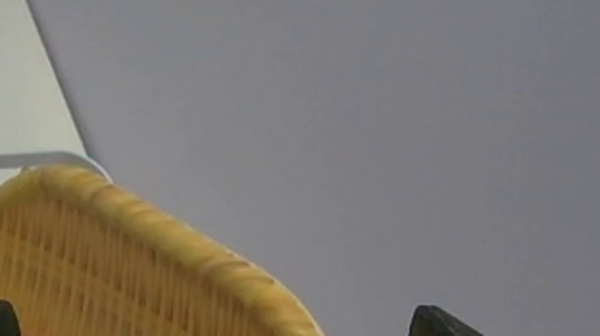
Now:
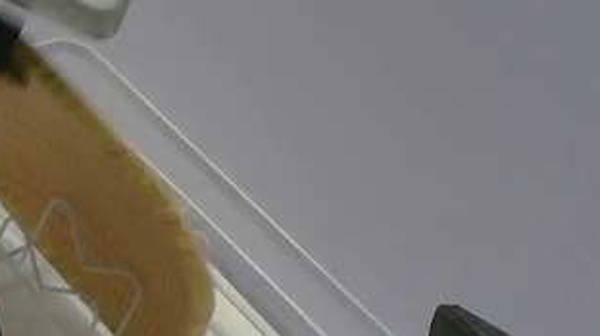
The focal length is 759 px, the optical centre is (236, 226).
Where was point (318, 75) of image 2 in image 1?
out of view
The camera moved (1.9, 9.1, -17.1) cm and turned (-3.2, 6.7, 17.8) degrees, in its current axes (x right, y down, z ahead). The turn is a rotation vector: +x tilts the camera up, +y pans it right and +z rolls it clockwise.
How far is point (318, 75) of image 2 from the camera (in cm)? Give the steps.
Same point in image 1: out of view, so can't triangulate
Depth: about 43.2 cm
